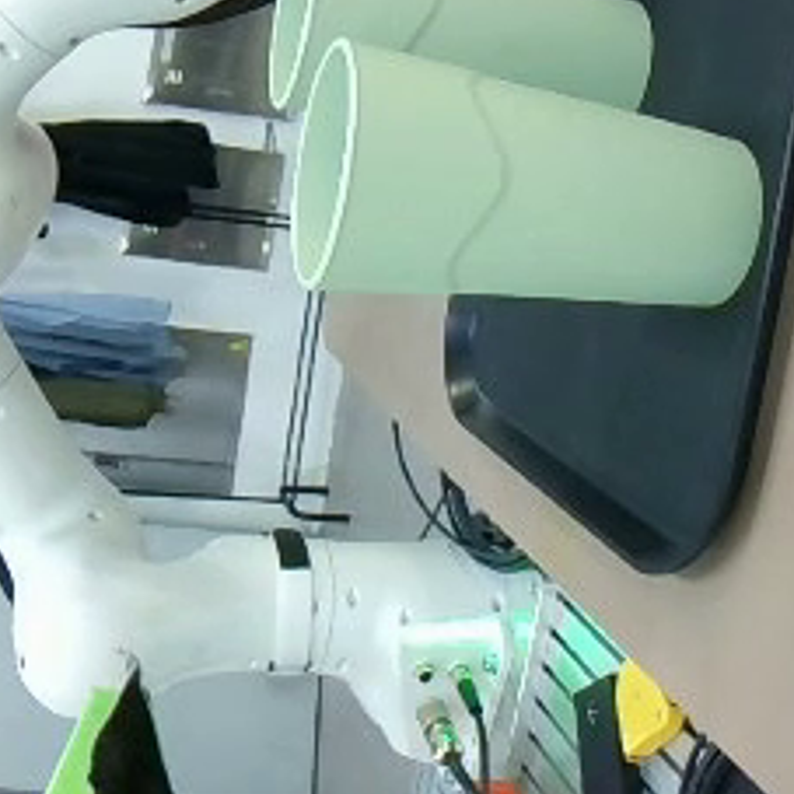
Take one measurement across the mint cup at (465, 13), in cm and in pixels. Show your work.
Physical span ≈ 16.6 cm
Endpoints: (274, 13), (645, 13)
Span in the image = 645 − 274 = 371 px
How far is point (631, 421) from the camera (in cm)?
53.7
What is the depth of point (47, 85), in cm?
401.6
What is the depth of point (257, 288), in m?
4.33
